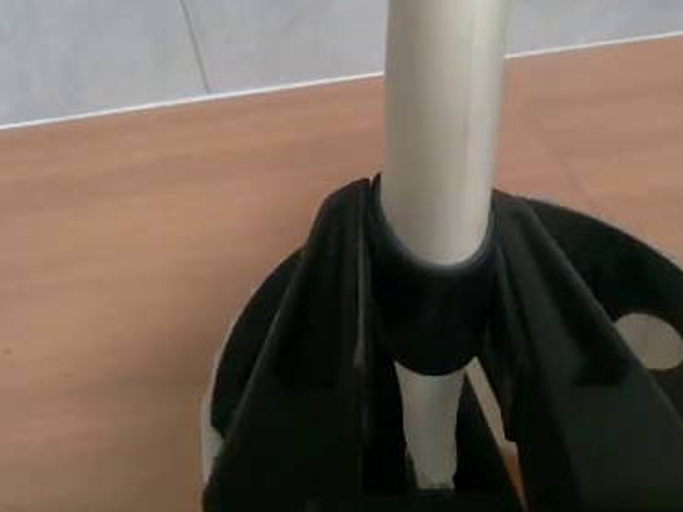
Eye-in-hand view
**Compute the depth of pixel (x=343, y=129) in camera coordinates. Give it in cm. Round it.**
approximately 58 centimeters

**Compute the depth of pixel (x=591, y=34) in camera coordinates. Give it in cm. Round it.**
approximately 63 centimeters

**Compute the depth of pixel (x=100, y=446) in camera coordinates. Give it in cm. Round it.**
approximately 37 centimeters

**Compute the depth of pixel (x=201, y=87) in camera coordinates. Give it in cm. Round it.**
approximately 65 centimeters

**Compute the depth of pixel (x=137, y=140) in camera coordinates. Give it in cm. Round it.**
approximately 60 centimeters

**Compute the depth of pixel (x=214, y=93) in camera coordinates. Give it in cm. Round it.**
approximately 66 centimeters

